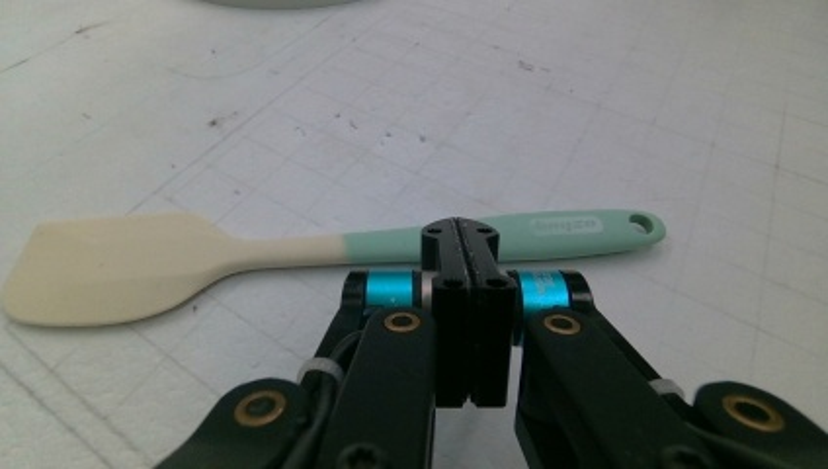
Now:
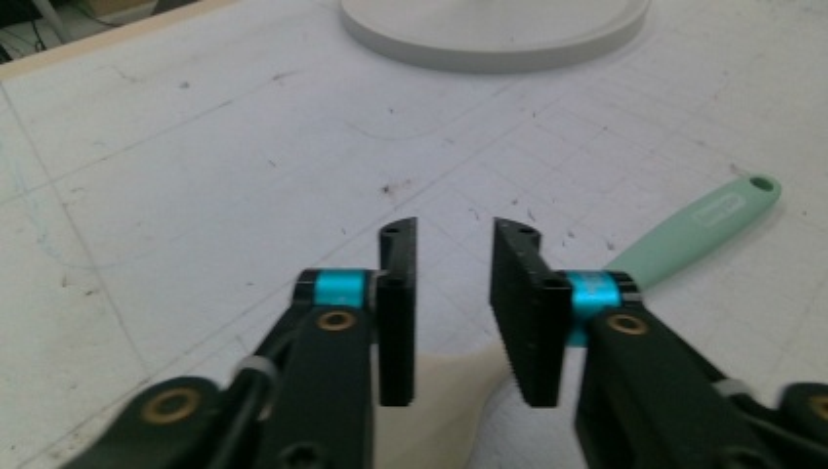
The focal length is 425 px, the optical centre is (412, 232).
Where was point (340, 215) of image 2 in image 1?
[168, 153]
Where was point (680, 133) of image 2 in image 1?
[480, 41]
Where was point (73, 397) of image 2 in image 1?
out of view
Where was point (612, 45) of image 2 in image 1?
out of view
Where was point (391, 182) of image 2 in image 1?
[218, 116]
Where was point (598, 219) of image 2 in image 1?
[411, 119]
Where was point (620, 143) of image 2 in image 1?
[429, 55]
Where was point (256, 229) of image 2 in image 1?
[76, 179]
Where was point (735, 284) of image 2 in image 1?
[520, 150]
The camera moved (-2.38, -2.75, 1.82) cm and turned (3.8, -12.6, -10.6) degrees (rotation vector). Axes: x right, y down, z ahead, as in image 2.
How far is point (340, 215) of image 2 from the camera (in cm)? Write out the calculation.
Same point in image 1: (168, 153)
Lens distortion: small
With the camera's turn undone = (168, 153) rotated by (-3.8, 12.6, 10.6) degrees = (295, 156)
Parallax in y = 156 - 215 = -59 px
Pixels from centre = 156 - 232 = -76 px
Depth = (focal length * move down - pixels from centre * move ahead) / parallax = (425 * (-2.75) - (-76) * 1.82) / (-59) = (-1168.75 - (-138.32)) / (-59) = -1030.43 / (-59) = 17.5 cm
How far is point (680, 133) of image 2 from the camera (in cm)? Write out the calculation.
Same point in image 1: (480, 41)
Lens distortion: small
With the camera's turn undone = (480, 41) rotated by (-3.8, 12.6, 10.6) degrees = (611, 87)
Parallax in x = 611 - 680 = -69 px
Pixels from centre = 611 - 412 = 199 px
Depth = (focal length * move right - pixels from centre * move ahead) / parallax = (425 * (-2.38) - 199 * 1.82) / (-69) = (-1011.5 - 362.18) / (-69) = -1373.68 / (-69) = 19.9 cm
